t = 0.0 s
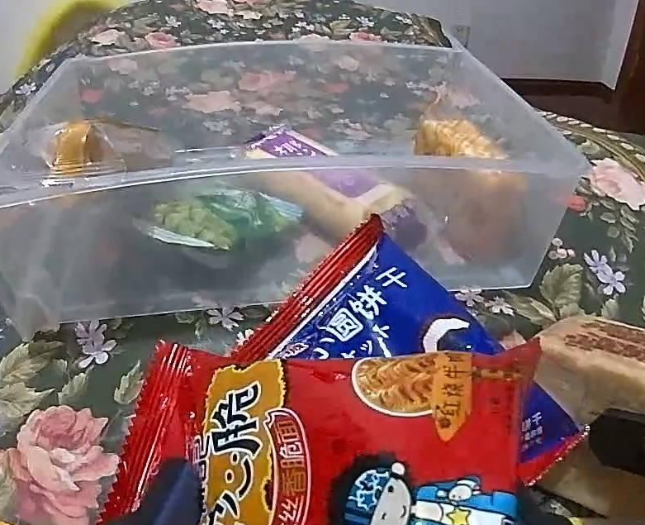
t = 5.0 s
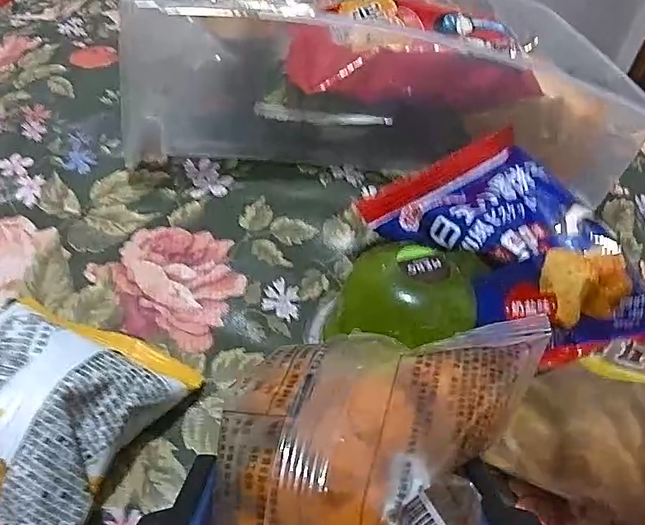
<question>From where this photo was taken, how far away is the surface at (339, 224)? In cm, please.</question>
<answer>20.3cm.</answer>
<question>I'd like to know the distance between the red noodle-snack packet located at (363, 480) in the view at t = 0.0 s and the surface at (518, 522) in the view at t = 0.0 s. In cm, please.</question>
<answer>3.1cm.</answer>
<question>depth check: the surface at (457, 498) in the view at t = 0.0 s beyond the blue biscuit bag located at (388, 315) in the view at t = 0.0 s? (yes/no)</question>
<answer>No.</answer>
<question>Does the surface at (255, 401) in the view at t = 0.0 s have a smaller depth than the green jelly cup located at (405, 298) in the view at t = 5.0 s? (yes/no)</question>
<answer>Yes.</answer>
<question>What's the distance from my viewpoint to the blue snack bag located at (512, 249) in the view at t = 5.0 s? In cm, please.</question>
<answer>15.8cm.</answer>
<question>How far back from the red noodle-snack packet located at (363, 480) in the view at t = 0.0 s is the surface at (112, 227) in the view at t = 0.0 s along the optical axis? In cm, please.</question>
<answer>8.8cm.</answer>
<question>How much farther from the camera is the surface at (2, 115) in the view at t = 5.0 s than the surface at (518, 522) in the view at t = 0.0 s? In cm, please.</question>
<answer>12.9cm.</answer>
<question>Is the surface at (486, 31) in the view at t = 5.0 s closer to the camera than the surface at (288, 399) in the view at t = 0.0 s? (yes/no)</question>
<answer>No.</answer>
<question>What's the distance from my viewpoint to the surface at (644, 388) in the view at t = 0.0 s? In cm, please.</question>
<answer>12.6cm.</answer>
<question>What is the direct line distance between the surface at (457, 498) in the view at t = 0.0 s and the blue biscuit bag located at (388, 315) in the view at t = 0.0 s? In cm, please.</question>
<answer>8.1cm.</answer>
